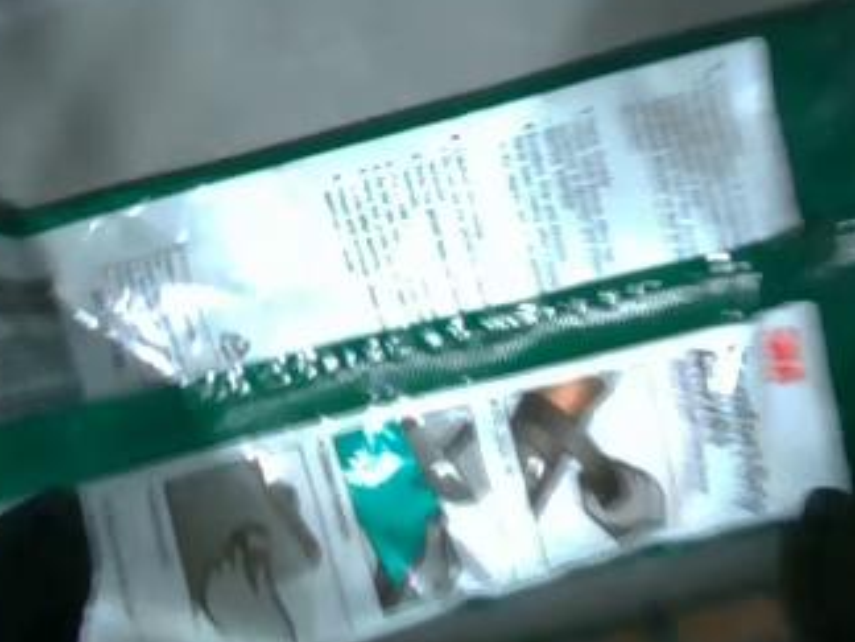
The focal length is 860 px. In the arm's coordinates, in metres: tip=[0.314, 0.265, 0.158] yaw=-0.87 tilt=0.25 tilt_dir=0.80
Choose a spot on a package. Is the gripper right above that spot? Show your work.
Package: at (468, 347)
Going straight down, the gripper lands at: (440, 257)
Offset right in the picture ≈ 0.008 m
Offset up in the picture ≈ -0.023 m
Picture right, in the arm's axes = (cos(yaw), sin(yaw)) = (cos(-0.87), sin(-0.87)) = (0.645, -0.764)
Picture up, in the arm's axes = (-sin(yaw), cos(yaw)) = (0.764, 0.645)
Move = offset right * picture right + offset up * picture up = 0.008 * (0.645, -0.764) + (-0.023) * (0.764, 0.645) = (-0.012, -0.021) m
Goal = tip + move = (0.314, 0.265) + (-0.012, -0.021) = (0.302, 0.244) m
Length of the move = sqrt((-0.012)^2 + (-0.021)^2) = 0.024 m
Lined up (within 0.02 m)? 0.024 >= 0.02, so no
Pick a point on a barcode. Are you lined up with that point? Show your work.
Barcode: at (6, 331)
Going straight down, the gripper lands at: (440, 257)
Offset right in the picture ≈ -0.111 m
Offset up in the picture ≈ -0.020 m
Picture right, in the arm's axes = (cos(yaw), sin(yaw)) = (cos(-0.87), sin(-0.87)) = (0.645, -0.764)
Picture up, in the arm's axes = (-sin(yaw), cos(yaw)) = (0.764, 0.645)
Move = offset right * picture right + offset up * picture up = -0.111 * (0.645, -0.764) + (-0.020) * (0.764, 0.645) = (-0.087, 0.072) m
Goal = tip + move = (0.314, 0.265) + (-0.087, 0.072) = (0.227, 0.337) m
Length of the move = sqrt((-0.087)^2 + 0.072^2) = 0.113 m
Lined up (within 0.02 m)? 0.113 >= 0.02, so no
